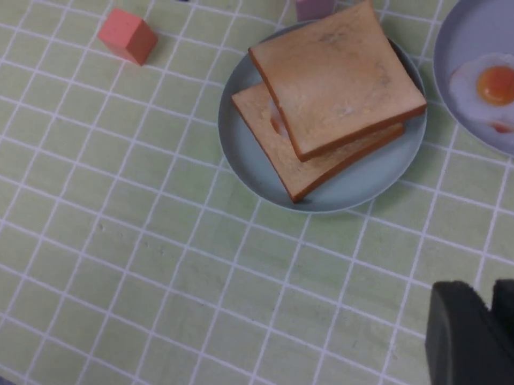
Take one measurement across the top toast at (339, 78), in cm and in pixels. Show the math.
Real size ≈ 10.9 cm
Edges: (276, 105), (396, 55)
Size in the image = √((396 - 276)² + (105 - 55)²) = 130 px
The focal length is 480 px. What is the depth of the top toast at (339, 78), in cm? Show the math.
Depth = focal length · real size / size in the image = 480 · 10.9 / 130 = 40.2 cm
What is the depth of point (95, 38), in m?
0.524
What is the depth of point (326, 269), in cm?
41.2
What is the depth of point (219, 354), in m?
0.409
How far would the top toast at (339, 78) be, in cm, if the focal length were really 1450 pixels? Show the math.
Depth = focal length · real size / size in the image = 1450 · 10.9 / 130 = 121.6 cm
